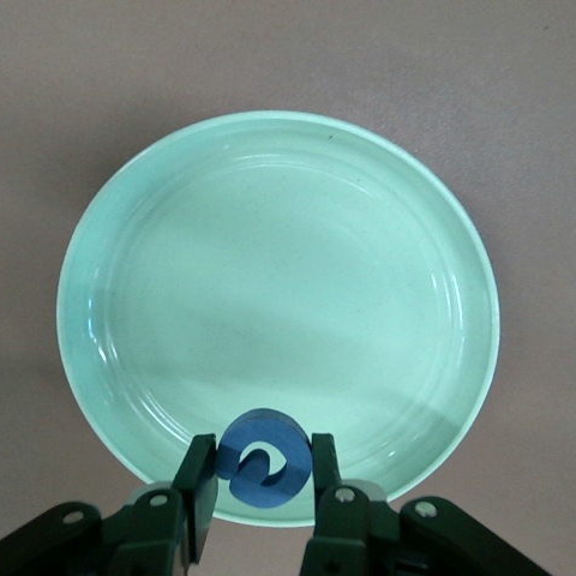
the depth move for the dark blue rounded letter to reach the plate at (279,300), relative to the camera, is farther
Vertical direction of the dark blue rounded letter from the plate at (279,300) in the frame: down
